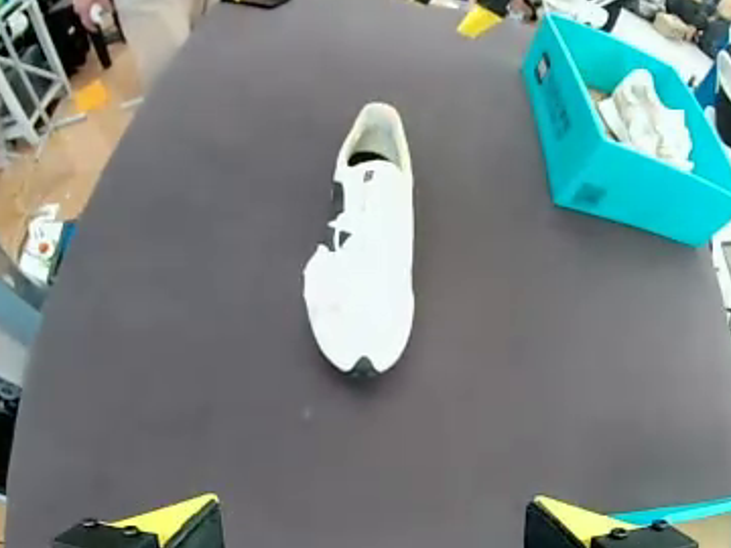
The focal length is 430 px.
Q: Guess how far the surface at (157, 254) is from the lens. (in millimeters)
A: About 470 millimeters
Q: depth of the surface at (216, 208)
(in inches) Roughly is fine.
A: About 20 inches
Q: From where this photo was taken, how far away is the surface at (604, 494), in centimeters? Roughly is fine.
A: About 37 centimeters
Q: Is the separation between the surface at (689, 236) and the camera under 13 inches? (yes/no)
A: No
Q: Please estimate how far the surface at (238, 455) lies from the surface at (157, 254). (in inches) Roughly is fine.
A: About 10 inches
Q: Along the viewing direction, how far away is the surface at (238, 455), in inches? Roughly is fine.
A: About 15 inches
